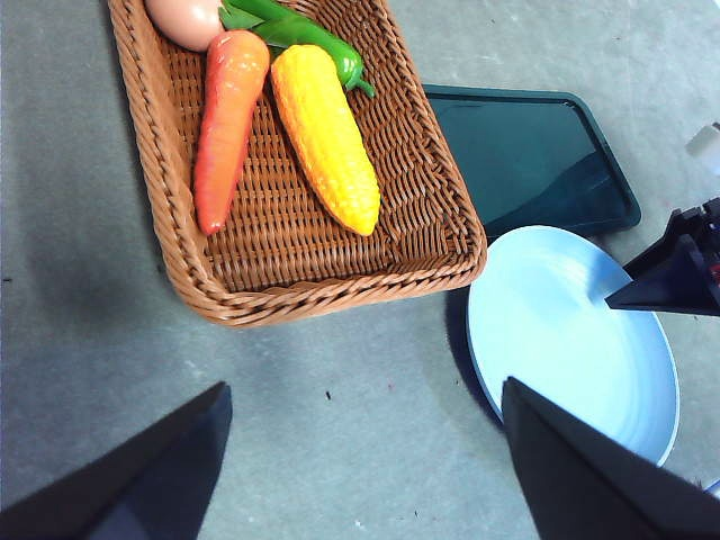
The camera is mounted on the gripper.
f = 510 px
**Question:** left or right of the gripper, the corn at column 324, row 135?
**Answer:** I'm going with left.

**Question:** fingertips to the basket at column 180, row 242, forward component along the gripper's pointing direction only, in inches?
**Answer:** 5.2 inches forward.

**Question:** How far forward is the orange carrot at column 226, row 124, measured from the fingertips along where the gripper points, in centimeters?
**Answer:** 21.9 centimeters in the pointing direction.

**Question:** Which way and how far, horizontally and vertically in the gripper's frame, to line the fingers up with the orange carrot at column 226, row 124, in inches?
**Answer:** Move 3.4 inches left and 1.8 inches up.

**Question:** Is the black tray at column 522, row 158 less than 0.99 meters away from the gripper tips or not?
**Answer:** yes

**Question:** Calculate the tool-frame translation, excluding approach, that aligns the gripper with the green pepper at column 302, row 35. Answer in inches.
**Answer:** You'd move 1.9 inches left and 4.0 inches up.

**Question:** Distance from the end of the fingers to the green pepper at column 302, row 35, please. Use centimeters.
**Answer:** 32.1 centimeters in a straight line.

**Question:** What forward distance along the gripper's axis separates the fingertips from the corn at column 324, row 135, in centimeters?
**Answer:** Around 23.0 centimeters forward.

